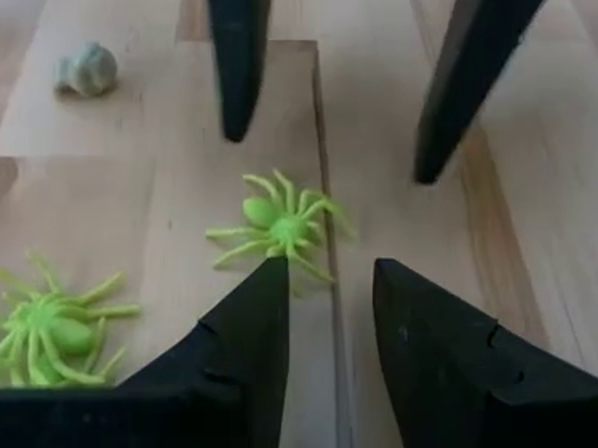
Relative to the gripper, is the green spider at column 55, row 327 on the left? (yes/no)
Yes

